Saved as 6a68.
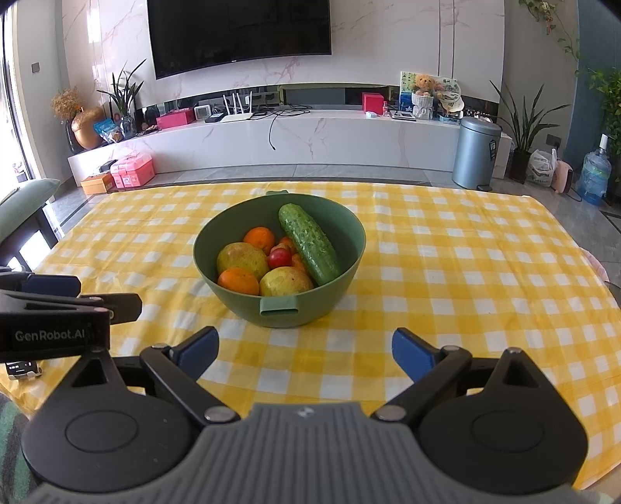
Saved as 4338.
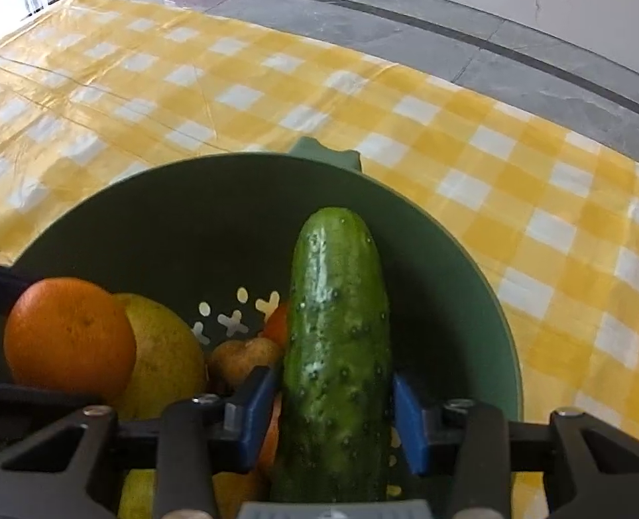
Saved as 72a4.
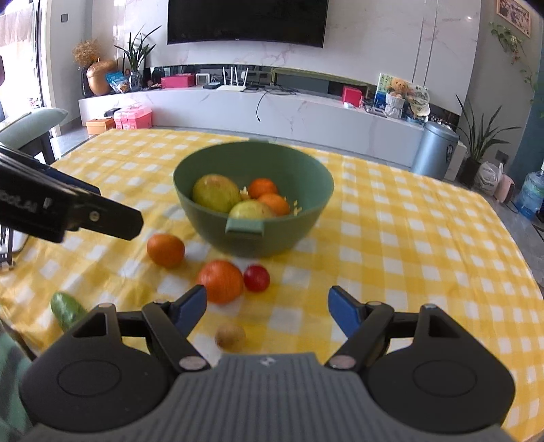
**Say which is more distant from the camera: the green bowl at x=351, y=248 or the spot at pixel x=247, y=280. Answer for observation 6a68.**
My answer is the green bowl at x=351, y=248.

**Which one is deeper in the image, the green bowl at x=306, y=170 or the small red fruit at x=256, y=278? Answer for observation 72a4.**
The green bowl is further away.

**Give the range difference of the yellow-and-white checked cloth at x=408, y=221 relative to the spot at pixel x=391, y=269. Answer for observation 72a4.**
8.6 cm farther.

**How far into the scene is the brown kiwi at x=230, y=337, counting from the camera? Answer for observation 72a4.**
20.2 cm.

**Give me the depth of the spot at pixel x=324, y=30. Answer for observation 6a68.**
The camera is 130.4 cm from the spot at pixel x=324, y=30.

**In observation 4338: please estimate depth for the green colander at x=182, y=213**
About 21.3 cm.

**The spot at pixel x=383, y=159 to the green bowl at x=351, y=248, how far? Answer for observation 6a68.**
Approximately 150.5 cm.

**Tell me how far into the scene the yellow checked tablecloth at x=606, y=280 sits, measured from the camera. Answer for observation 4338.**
It's about 26.2 cm away.

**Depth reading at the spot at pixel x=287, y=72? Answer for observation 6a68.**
Its depth is about 159.1 cm.

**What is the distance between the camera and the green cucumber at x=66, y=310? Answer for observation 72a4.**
Its depth is about 17.6 cm.

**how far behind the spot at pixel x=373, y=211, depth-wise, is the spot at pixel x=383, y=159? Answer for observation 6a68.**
My estimate is 115.2 cm.

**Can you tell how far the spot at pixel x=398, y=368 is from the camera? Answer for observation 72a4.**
About 4.9 cm from the camera.

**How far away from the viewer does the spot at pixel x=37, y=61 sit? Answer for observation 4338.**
It's about 43.6 cm away.

